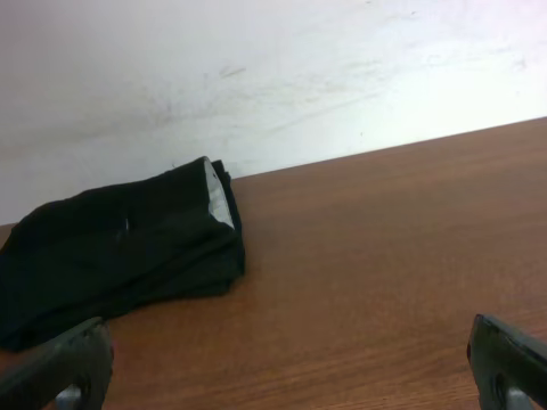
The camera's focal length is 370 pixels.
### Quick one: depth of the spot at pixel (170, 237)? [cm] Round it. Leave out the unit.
38

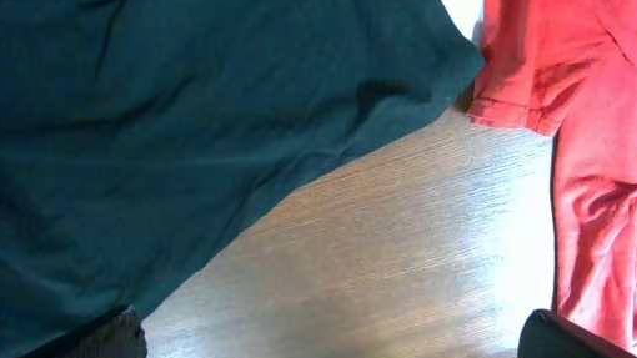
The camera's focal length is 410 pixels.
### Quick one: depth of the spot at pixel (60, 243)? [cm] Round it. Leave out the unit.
40

